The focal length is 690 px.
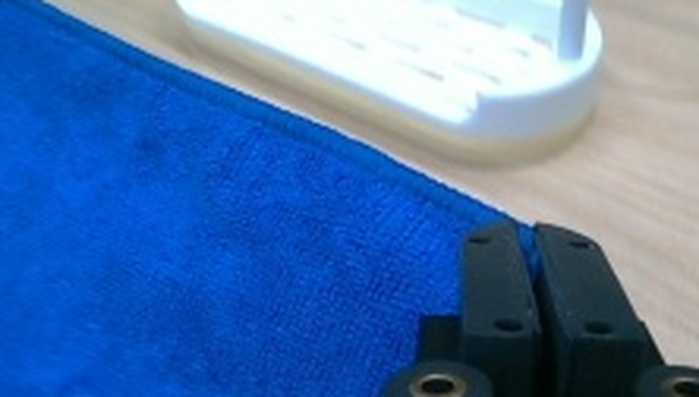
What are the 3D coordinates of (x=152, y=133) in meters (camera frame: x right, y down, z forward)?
(-0.049, -0.016, 0.187)

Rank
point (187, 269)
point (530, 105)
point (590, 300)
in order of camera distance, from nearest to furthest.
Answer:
point (590, 300) → point (187, 269) → point (530, 105)

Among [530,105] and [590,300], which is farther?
[530,105]

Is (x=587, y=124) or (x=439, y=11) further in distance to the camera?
(x=439, y=11)

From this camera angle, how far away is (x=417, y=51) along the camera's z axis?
23.1cm

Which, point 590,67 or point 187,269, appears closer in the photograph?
point 187,269

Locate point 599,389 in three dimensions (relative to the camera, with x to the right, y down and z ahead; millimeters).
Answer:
(28, 21, 72)

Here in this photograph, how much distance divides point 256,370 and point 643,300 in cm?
9.6

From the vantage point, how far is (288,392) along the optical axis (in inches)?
5.39

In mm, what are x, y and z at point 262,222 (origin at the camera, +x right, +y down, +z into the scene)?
(-18, 6, 158)

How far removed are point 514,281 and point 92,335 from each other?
11.9 centimetres

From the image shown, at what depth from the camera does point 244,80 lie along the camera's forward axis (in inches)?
9.99

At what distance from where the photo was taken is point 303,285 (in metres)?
0.144

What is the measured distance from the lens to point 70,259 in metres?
0.184

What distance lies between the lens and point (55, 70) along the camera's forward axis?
0.210 metres

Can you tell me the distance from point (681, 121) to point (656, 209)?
0.042 metres

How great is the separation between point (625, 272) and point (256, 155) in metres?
0.098

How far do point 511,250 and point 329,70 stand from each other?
0.460 feet

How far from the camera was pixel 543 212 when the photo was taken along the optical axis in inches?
7.49

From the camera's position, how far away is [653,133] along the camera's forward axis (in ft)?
0.682

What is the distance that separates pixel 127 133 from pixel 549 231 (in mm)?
124

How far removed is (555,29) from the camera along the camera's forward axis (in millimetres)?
226

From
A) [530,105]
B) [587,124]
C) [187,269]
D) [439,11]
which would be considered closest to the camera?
[187,269]
